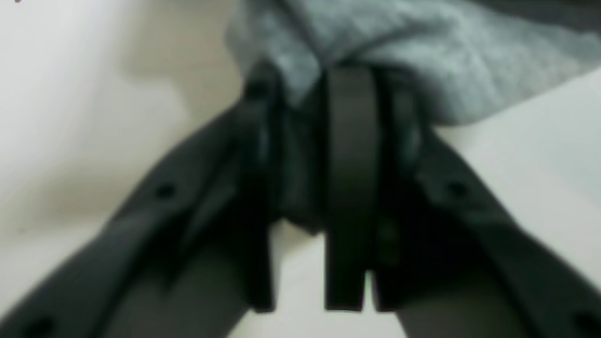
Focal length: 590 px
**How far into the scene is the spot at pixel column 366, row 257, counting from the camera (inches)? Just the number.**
3.8

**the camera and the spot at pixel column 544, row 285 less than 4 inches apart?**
yes

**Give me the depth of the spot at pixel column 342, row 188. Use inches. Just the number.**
3.6

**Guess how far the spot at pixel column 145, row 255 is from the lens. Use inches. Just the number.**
2.9

